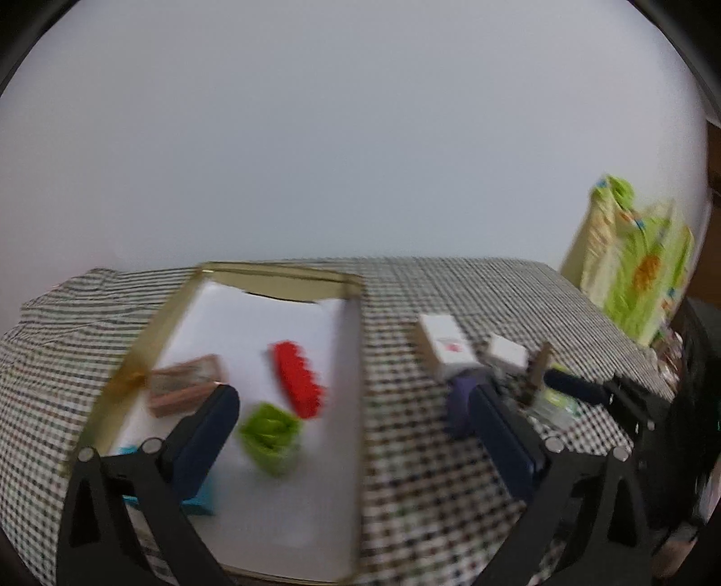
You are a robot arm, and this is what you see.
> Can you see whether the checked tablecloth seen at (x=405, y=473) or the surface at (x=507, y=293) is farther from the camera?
the surface at (x=507, y=293)
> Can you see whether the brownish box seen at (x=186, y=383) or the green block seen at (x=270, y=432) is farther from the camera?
the brownish box
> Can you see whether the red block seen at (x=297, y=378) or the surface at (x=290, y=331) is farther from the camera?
the surface at (x=290, y=331)
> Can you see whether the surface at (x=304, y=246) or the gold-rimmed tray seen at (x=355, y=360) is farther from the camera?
the surface at (x=304, y=246)
